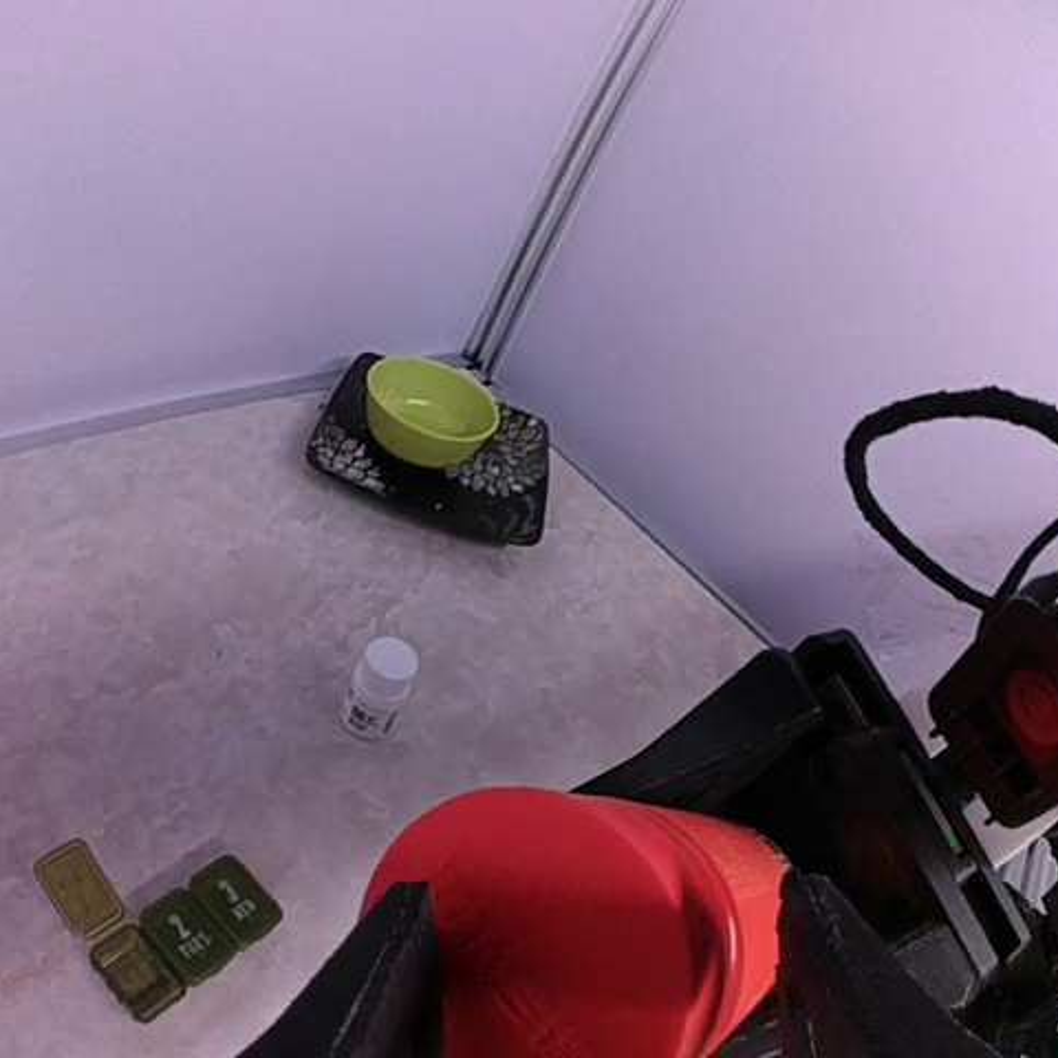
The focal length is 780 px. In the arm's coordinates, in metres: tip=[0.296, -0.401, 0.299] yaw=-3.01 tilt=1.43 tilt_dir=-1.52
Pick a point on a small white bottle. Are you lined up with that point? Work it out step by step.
Small white bottle: at (384, 677)
Spot straight below the gripper: (610, 914)
Error right in the picture ≈ -0.015 m
Error up in the picture ≈ 0.232 m
Picture right, in the arm's axes = (cos(yaw), sin(yaw)) = (cos(-3.01), sin(-3.01)) = (-0.991, -0.131)
Picture up, in the arm's axes = (-sin(yaw), cos(yaw)) = (0.131, -0.991)
Move = error right × picture right + error up × picture up = -0.015 × (-0.991, -0.131) + 0.232 × (0.131, -0.991) = (0.045, -0.228) m
Target = tip + move = (0.296, -0.401) + (0.045, -0.228) = (0.341, -0.629) m
Length of the move = √(0.045² + (-0.228)²) = 0.232 m
Lined up (within 0.02 m)? 0.232 ≥ 0.02, so no
